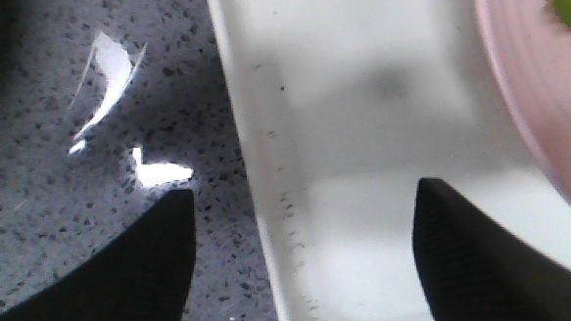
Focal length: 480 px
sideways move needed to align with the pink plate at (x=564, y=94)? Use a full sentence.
The arm's lateral step to align the jaws with the pink plate at (x=564, y=94) is 0.082 m right.

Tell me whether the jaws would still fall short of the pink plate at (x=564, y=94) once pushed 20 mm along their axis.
yes

